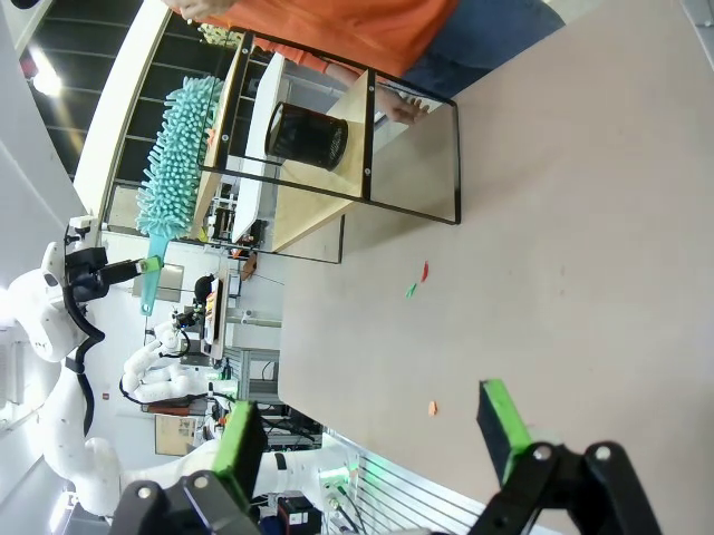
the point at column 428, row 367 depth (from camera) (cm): 58.2
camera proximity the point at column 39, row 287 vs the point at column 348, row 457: point at column 39, row 287
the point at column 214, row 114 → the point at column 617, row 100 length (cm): 59.3
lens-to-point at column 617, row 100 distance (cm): 33.7
